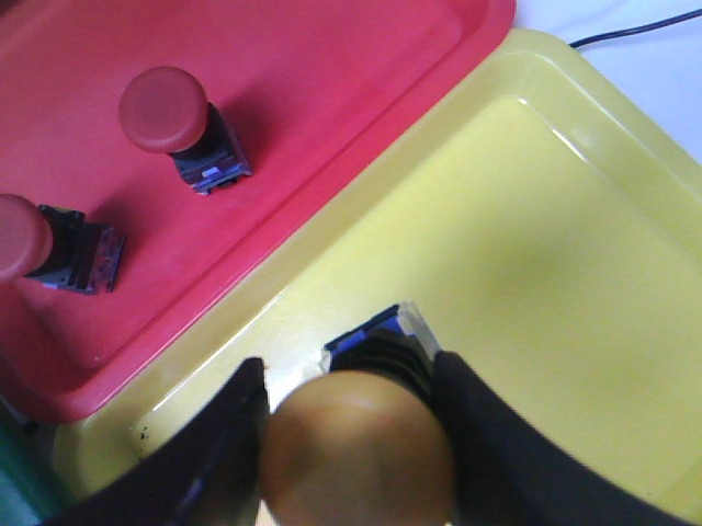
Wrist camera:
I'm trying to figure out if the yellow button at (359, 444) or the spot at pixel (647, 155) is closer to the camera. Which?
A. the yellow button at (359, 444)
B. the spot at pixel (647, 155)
A. the yellow button at (359, 444)
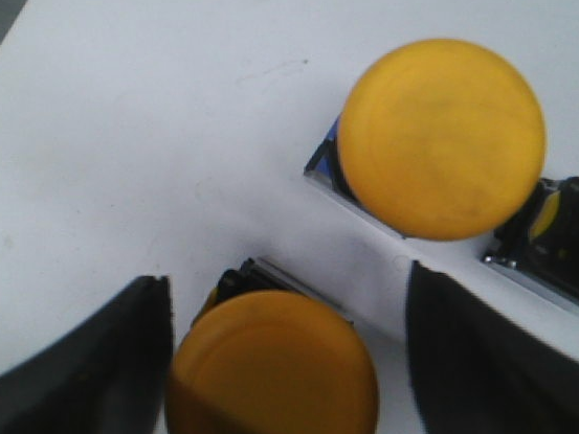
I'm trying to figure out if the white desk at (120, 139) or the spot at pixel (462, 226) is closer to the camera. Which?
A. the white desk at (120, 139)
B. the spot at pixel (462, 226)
B. the spot at pixel (462, 226)
